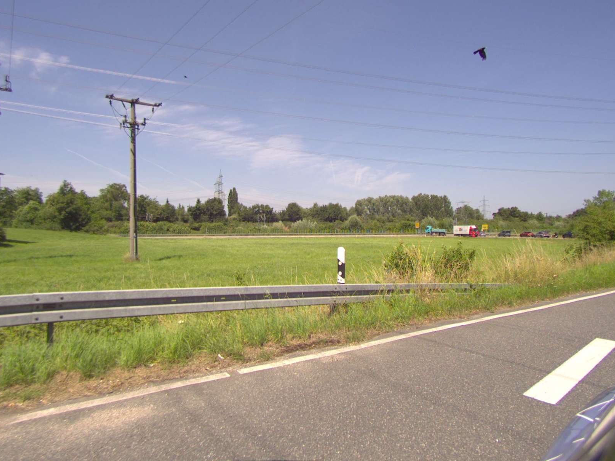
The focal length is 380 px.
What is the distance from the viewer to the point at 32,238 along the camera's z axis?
71446 millimetres

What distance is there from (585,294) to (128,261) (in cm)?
3153

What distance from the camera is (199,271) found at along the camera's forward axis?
23405 millimetres

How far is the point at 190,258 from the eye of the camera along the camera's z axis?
119 ft

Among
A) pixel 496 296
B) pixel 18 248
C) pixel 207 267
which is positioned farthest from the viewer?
pixel 18 248

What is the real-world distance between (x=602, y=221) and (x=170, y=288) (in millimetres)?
28605

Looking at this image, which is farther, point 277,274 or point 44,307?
point 277,274

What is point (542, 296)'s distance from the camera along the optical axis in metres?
8.53

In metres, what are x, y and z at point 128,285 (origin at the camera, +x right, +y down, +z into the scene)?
(-8.63, 2.54, 17.82)

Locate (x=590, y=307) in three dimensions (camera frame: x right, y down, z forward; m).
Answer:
(5.41, 1.42, 7.73)

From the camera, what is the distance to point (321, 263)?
29178 mm

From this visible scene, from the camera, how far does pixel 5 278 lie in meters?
19.7

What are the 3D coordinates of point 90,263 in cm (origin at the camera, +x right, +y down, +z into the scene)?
(-1918, 280, 3255)

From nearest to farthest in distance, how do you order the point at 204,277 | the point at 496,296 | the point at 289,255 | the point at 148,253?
the point at 496,296 → the point at 204,277 → the point at 289,255 → the point at 148,253

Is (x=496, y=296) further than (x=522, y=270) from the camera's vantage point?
No

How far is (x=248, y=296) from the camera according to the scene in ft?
55.0

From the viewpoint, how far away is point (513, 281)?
913 centimetres

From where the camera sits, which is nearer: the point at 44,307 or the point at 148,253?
the point at 44,307

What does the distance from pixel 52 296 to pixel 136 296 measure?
3.36m

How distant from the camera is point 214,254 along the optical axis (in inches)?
1539

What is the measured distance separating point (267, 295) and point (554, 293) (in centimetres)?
1057

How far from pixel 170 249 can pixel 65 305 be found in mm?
34263

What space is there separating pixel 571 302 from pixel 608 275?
5075 millimetres
